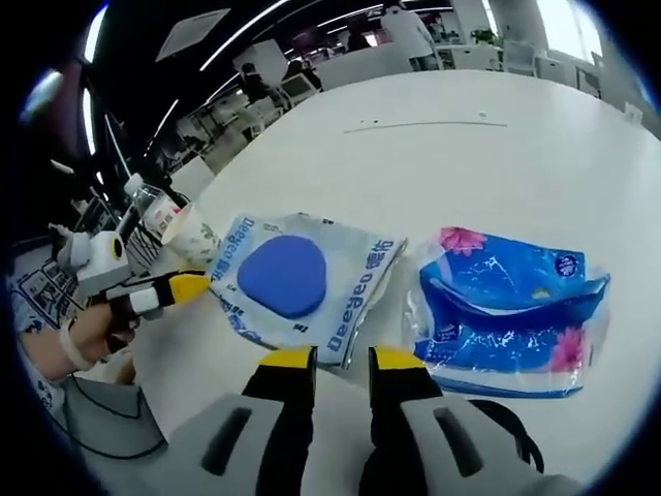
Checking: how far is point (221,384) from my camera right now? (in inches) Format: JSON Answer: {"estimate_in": 5.9}
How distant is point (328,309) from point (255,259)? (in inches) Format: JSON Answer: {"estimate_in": 4.2}
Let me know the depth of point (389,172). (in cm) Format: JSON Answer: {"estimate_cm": 23.9}
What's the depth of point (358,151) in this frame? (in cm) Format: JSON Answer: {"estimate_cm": 29.8}
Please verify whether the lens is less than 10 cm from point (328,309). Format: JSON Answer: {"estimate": false}
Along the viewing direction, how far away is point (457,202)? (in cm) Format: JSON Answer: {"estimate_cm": 17.6}
